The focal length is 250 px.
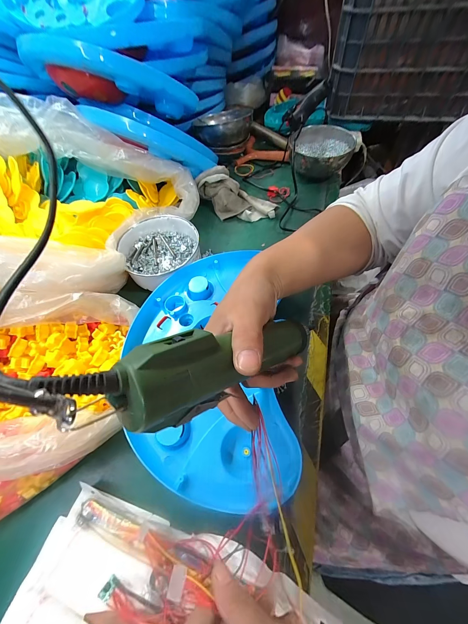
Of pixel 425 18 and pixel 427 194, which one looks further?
pixel 425 18

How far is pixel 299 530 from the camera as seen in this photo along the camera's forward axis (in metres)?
0.266

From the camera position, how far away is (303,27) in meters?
0.525

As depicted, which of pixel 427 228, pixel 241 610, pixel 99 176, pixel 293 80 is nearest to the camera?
pixel 241 610

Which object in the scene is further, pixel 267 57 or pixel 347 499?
pixel 267 57

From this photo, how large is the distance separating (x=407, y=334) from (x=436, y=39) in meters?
0.399

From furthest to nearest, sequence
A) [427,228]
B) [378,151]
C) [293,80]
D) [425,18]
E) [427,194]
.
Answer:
[378,151]
[293,80]
[425,18]
[427,194]
[427,228]

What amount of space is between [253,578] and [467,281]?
0.321 meters

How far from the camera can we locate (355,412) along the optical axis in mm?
233

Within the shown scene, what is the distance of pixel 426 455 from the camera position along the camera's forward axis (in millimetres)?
169

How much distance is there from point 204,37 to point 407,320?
573mm

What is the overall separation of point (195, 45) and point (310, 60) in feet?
1.072

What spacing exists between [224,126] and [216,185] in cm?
14.1

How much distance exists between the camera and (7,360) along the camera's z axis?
323mm

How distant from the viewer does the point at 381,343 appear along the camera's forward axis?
22.3cm

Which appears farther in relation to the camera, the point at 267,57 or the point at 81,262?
the point at 267,57

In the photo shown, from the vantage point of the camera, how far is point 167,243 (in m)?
0.474

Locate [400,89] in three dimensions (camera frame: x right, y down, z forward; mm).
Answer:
(343, -457, 509)

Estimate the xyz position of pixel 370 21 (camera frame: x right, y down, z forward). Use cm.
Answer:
(24.1, -51.3, 43.7)

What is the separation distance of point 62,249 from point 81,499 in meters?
0.309

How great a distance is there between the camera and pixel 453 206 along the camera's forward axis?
19.2 cm

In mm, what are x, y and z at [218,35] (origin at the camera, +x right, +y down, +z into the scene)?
(-27, -504, 452)

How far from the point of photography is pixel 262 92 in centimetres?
62.8
